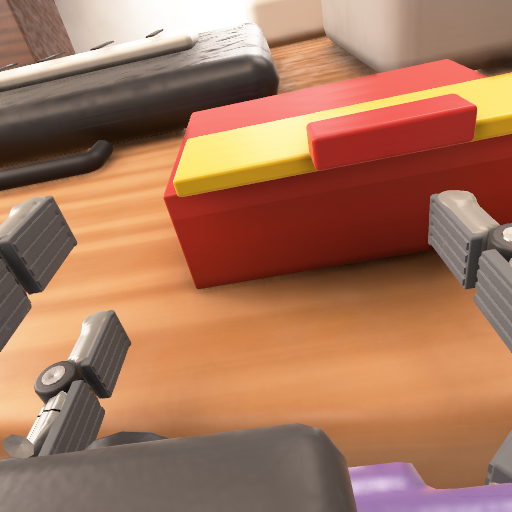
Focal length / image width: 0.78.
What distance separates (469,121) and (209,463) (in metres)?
0.158

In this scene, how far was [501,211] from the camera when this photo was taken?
23.4 cm

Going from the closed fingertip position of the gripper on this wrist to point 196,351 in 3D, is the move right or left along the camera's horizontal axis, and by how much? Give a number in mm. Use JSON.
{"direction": "left", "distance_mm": 32}

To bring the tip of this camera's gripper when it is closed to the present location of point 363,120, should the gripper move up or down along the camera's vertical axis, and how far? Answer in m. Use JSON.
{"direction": "up", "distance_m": 0.049}

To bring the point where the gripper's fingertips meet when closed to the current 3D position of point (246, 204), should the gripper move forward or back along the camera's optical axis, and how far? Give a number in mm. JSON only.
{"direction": "forward", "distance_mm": 73}

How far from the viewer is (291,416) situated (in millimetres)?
177

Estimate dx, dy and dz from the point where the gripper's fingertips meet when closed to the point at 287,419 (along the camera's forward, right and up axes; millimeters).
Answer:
(23, 14, -74)

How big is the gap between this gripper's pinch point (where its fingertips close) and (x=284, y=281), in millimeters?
101

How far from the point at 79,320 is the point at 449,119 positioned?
9.26 inches

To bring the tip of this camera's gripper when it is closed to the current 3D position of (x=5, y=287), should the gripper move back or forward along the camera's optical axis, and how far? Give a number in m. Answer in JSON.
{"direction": "back", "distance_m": 0.044}

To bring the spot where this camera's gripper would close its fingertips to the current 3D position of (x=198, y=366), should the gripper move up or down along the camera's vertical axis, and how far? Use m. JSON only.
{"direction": "down", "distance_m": 0.060}

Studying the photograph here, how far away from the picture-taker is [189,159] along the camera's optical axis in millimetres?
190

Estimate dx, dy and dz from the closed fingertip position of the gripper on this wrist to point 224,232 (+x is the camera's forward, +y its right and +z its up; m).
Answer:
(0.083, -0.019, 0.011)

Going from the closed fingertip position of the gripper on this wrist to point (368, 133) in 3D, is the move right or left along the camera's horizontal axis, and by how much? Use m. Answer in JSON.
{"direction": "right", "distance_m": 0.041}

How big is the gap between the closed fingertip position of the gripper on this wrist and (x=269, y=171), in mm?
38

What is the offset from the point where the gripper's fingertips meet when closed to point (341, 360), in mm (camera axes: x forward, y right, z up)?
(40, 41, -53)

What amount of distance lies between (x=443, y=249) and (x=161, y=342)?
15.7 centimetres

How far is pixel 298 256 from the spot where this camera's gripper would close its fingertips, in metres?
0.098

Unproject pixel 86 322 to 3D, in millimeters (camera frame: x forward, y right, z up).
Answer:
(164, -69, -27)

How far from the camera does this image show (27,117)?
546mm
